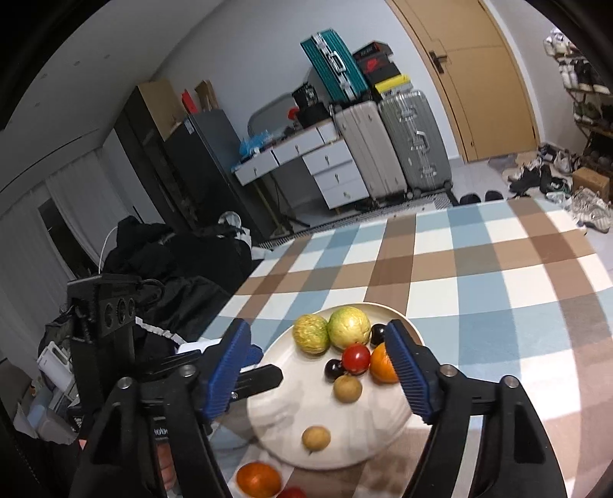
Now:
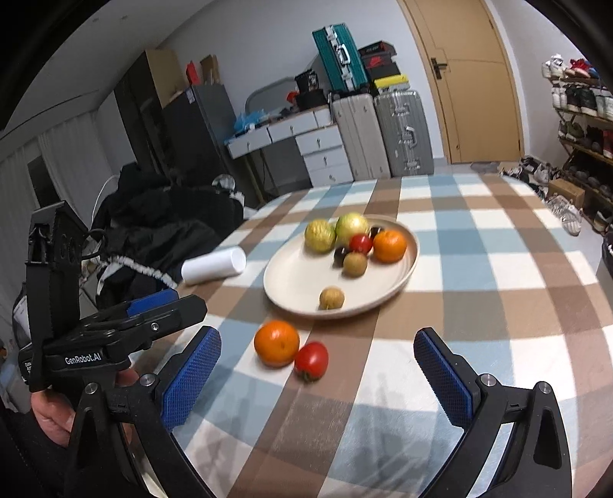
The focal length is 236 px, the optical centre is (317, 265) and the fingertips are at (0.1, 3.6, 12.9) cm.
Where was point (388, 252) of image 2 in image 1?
[385, 373]
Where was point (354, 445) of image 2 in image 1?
out of view
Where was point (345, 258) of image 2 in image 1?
[337, 379]
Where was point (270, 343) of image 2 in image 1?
[252, 486]
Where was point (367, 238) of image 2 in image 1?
[365, 349]
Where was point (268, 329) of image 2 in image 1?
[250, 470]
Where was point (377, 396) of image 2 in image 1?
out of view
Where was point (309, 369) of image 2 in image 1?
out of view
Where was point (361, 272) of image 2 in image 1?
[354, 398]
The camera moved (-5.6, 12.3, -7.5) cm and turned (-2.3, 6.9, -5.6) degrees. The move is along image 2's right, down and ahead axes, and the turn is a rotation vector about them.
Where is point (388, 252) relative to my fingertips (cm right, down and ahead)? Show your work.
Same point in image 1: (385, 373)
Lens distortion: too large to triangulate
Depth ≈ 29.6 cm
Right of the camera ≈ 9.1 cm
Down from the camera ≈ -1.6 cm
From the fingertips = (right, down, depth) - fingertips = (9.1, -1.6, 29.6) - (0.1, 3.6, 12.9) = (9.0, -5.2, 16.7) cm
Is that point where the fingertips would close? no
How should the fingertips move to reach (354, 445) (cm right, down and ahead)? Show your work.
Same point in image 1: out of view, so can't triangulate
Depth ≈ 14.4 cm
Right of the camera ≈ 2.9 cm
Down from the camera ≈ 14.2 cm
From the fingertips = (right, down, depth) - fingertips = (2.9, 14.2, 14.4) - (0.1, 3.6, 12.9) = (2.8, 10.6, 1.5) cm
Is that point where the fingertips would close? no
